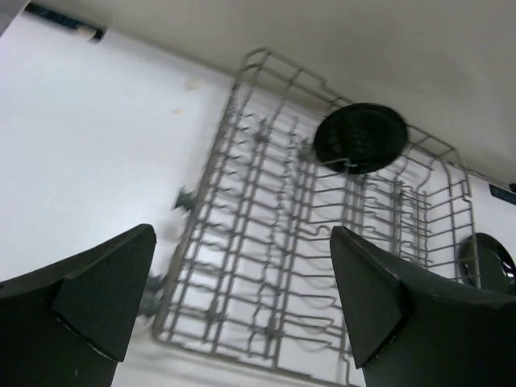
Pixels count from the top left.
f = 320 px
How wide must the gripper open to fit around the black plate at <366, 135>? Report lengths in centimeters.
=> 14
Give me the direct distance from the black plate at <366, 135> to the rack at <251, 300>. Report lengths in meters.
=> 0.31
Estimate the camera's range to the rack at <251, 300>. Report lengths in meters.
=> 0.43
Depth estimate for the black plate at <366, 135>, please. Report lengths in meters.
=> 0.50
